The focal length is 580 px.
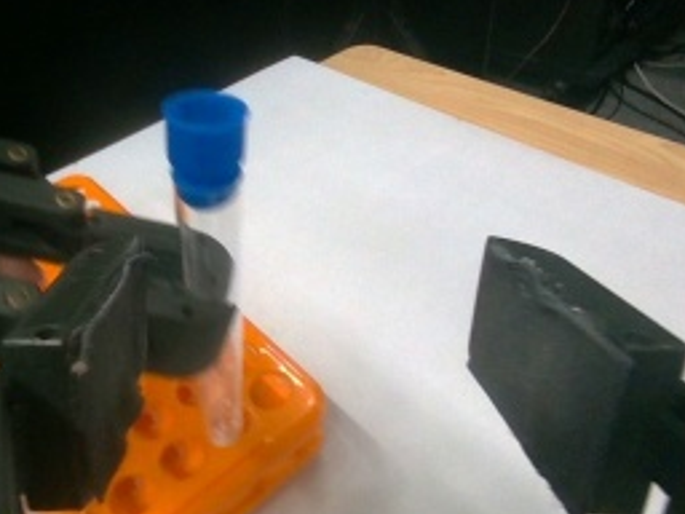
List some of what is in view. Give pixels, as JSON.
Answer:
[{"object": "orange rack", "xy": [223, 451]}]

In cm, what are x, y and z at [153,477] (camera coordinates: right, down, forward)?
(-7.1, 8.4, 21.3)

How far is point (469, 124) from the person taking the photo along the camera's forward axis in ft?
1.56

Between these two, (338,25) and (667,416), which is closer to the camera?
(667,416)

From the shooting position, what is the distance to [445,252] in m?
0.37

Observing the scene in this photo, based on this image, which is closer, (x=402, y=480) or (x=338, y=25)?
(x=402, y=480)

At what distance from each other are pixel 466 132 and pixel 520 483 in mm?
281

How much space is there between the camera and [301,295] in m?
0.35

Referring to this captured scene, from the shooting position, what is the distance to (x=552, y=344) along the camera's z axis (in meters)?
0.09

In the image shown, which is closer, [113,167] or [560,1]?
[113,167]

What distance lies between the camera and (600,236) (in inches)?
14.78

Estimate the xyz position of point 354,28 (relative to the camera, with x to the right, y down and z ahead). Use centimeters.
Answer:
(2.7, -60.3, 154.2)

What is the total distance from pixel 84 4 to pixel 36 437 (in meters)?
1.12

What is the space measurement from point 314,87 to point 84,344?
0.50 meters

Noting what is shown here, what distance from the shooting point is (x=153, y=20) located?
1.13 m

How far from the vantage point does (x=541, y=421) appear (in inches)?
3.56

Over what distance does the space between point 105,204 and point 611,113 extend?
160.8 cm

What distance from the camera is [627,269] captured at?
0.35m
